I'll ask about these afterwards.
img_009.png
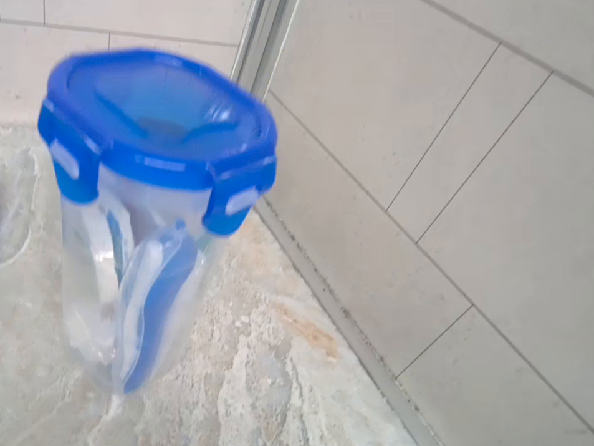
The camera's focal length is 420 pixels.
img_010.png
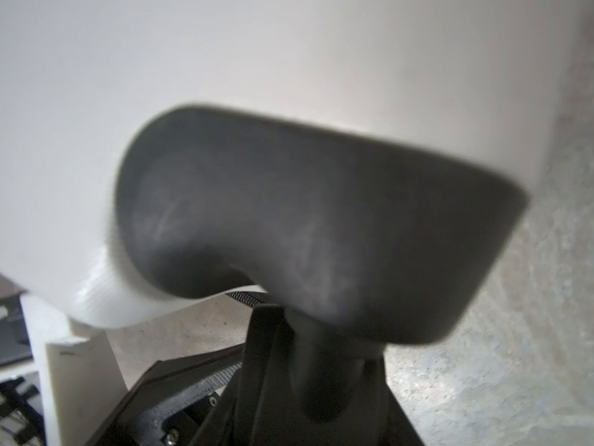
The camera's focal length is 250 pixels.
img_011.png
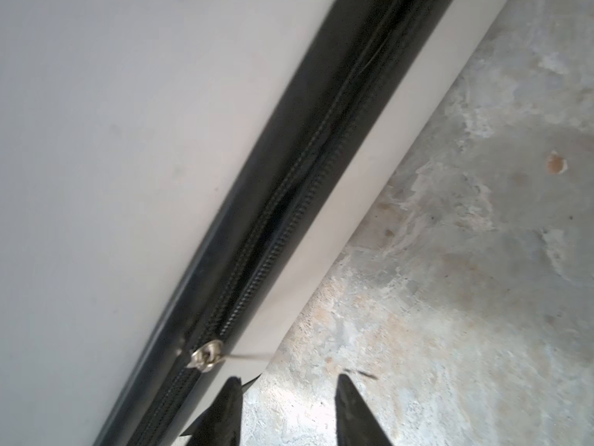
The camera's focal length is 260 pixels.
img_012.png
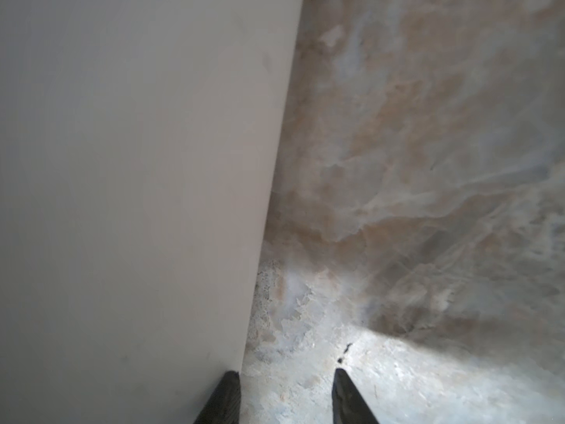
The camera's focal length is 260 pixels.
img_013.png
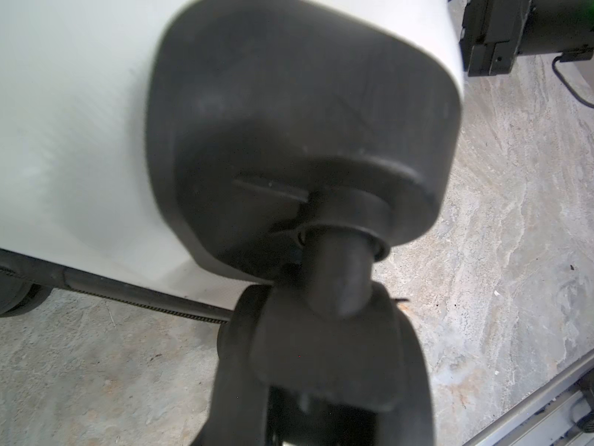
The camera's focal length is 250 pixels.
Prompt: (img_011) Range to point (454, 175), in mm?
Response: 168mm

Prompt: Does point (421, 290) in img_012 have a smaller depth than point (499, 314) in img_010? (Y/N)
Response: Y

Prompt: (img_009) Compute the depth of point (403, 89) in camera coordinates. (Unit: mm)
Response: 385mm

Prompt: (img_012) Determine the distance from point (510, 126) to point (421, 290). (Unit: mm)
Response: 52mm

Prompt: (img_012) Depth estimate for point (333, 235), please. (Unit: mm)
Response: 105mm

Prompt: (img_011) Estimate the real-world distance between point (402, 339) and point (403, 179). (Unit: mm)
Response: 97mm

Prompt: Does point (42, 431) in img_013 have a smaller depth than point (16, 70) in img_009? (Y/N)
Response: Y

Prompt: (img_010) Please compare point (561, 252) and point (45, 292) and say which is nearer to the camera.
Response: point (45, 292)

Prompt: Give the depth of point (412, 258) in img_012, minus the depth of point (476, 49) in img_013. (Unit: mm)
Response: -111mm

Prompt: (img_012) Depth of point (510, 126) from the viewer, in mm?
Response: 74mm

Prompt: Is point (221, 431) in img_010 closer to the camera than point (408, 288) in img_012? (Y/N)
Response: Y

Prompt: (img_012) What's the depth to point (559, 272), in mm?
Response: 73mm

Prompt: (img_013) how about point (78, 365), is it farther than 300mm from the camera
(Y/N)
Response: N

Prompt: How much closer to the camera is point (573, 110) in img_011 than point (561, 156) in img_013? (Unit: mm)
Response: 242mm

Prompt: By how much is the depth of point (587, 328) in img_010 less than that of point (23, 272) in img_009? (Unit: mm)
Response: 75mm

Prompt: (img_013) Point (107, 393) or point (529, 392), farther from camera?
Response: point (529, 392)

